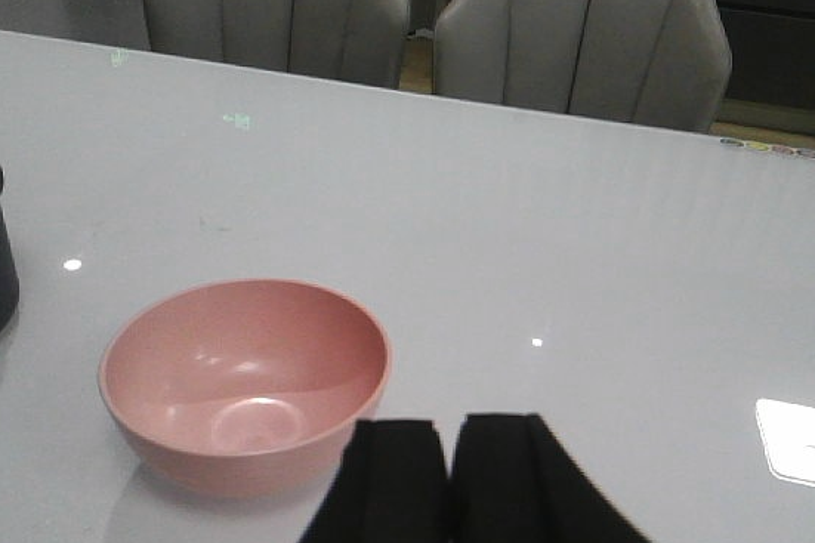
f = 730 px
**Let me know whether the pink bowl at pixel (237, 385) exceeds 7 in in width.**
Nope

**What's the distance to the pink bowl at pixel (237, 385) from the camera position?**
0.400 m

